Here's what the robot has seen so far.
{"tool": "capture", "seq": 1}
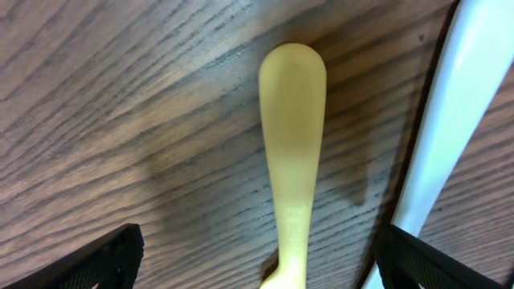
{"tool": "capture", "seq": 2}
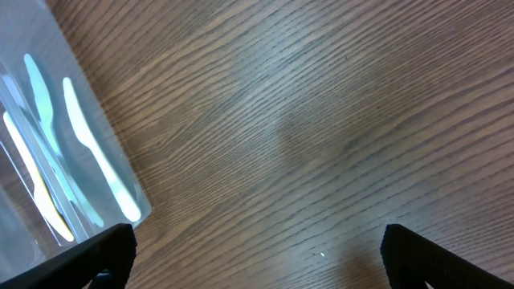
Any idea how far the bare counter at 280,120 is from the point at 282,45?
0.068 m
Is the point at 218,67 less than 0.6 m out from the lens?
Yep
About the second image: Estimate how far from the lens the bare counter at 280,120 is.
0.248 m
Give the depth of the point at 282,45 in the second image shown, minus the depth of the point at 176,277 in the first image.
0.099 m
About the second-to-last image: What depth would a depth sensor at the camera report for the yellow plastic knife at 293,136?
0.092 m
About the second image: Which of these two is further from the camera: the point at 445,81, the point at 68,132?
The point at 68,132
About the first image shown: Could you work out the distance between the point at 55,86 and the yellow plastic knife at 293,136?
0.093 m
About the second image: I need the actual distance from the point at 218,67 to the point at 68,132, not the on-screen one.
0.203 m
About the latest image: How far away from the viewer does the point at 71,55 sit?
0.285 m
